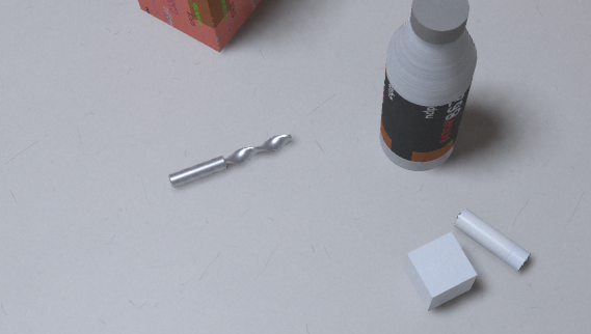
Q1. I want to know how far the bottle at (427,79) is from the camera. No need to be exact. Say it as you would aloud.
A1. forty-eight centimetres

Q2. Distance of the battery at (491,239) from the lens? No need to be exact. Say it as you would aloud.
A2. fifty-four centimetres

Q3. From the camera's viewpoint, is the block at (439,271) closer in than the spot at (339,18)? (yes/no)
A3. yes

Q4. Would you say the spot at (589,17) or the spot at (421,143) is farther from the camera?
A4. the spot at (589,17)

